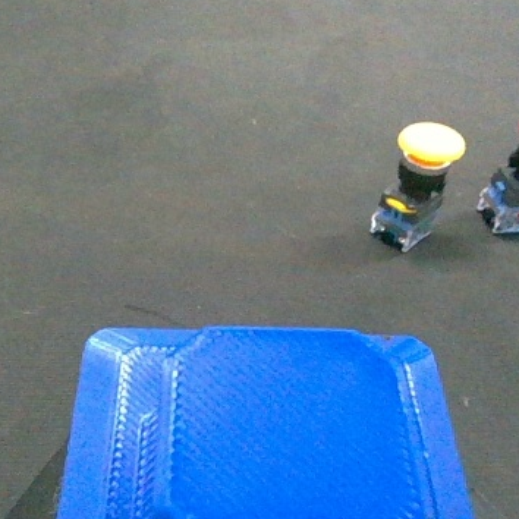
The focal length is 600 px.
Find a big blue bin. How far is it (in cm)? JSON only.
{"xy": [266, 497], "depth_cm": 6.0}
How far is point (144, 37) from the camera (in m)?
0.667
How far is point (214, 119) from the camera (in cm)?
53.7
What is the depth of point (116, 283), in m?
0.388
